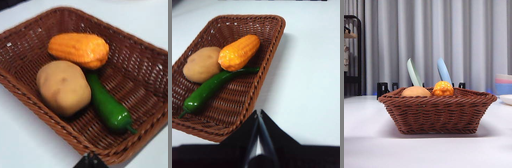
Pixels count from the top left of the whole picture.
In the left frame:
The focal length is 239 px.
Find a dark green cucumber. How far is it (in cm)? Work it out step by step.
Position in the image: (107, 103)
Endpoints: (98, 113), (115, 98)
Size in the image = √((115 − 98)² + (113 − 98)²) = 23 px
Actual size ≈ 3.0 cm
Depth = focal length × actual size ÷ size in the image = 239 × 3.0 ÷ 23 = 31.2 cm
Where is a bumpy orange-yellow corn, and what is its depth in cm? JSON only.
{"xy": [78, 49], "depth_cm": 33.3}
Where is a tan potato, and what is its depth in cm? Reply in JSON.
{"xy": [64, 87], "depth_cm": 29.1}
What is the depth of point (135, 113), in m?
0.343
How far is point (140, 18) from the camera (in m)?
0.528
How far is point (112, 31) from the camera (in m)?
0.388
